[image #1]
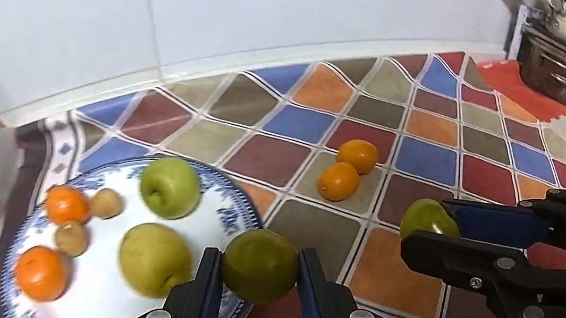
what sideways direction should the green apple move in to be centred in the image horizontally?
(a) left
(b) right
(b) right
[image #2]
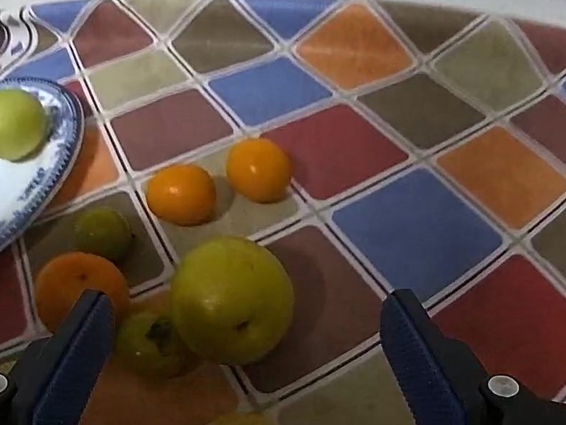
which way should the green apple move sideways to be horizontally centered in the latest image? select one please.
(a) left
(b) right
(b) right
